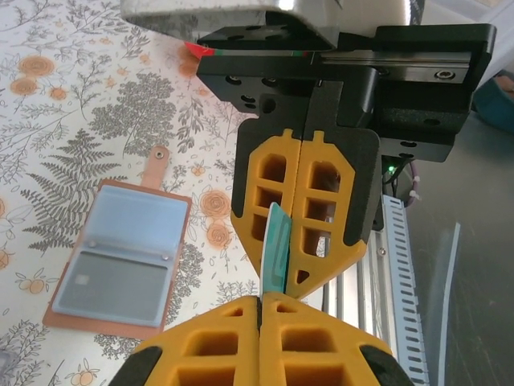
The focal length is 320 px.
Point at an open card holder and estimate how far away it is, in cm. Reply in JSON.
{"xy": [121, 257], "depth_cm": 31.8}
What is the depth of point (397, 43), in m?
0.102
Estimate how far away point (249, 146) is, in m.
0.122
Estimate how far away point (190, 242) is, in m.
0.357
